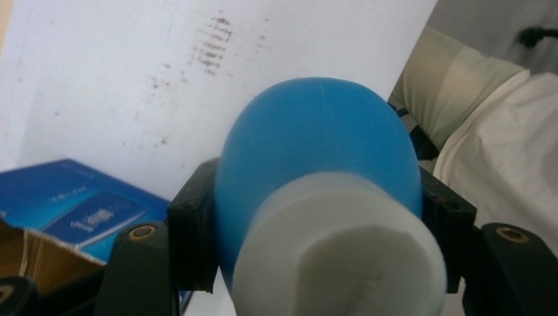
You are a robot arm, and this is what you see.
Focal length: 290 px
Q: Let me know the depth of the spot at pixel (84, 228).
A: approximately 28.8 cm
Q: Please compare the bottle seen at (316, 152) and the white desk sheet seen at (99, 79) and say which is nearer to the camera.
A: the bottle
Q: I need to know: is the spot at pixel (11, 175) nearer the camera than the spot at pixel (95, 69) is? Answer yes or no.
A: yes
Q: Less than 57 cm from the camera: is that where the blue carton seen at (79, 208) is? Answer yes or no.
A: yes
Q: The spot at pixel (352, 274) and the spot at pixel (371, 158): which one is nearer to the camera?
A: the spot at pixel (352, 274)
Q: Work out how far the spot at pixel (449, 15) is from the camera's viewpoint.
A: approximately 93.9 cm
